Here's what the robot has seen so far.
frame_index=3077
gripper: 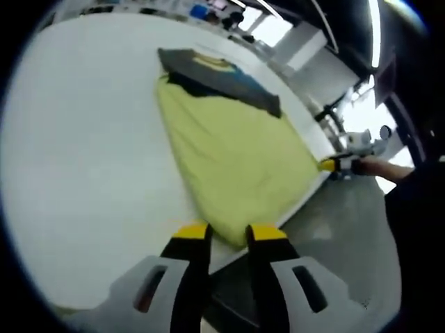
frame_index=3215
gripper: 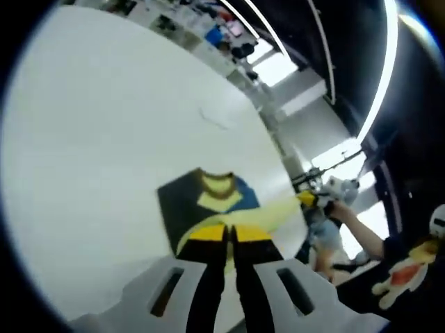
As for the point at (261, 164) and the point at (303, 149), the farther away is the point at (303, 149).
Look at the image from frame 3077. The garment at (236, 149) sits 19.7 centimetres from the camera.
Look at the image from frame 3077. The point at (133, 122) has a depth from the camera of 13.1 centimetres.
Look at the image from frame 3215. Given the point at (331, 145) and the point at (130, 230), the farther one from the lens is the point at (331, 145).
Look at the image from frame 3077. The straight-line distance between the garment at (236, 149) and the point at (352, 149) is 36.1 centimetres.
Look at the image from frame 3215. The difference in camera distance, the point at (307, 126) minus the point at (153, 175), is 422.7 centimetres.
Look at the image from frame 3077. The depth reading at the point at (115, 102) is 12.6 centimetres.
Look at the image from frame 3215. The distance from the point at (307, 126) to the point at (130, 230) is 532.4 centimetres.
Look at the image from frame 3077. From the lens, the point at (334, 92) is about 337.8 centimetres away.
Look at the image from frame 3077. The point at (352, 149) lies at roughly 30.8 centimetres from the camera.
